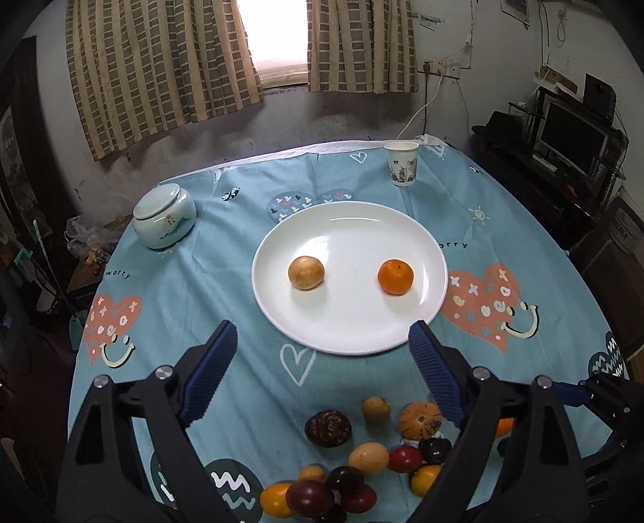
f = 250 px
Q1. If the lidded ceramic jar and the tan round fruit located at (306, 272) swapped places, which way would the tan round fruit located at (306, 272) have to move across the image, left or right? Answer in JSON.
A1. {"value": "left"}

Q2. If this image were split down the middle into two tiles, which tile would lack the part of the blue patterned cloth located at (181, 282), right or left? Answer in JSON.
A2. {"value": "right"}

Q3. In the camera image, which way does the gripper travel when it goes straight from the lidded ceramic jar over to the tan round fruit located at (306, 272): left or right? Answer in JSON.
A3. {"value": "right"}

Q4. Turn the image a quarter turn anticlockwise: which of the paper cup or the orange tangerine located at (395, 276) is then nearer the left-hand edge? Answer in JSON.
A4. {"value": "the paper cup"}

